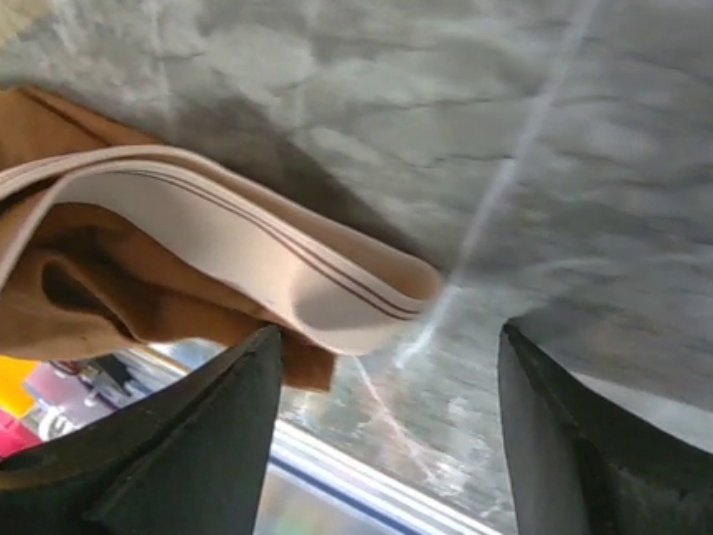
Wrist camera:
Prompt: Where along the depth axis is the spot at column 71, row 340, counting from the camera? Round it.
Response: Roughly 0.18 meters.

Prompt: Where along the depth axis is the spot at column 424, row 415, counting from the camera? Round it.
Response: Roughly 0.21 meters.

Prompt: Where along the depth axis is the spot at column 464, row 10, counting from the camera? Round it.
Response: Roughly 0.09 meters.

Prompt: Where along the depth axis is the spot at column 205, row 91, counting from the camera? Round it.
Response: Roughly 0.14 meters.

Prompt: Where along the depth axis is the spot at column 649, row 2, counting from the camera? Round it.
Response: Roughly 0.07 meters.

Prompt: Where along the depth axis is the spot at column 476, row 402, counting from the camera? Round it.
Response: Roughly 0.18 meters.

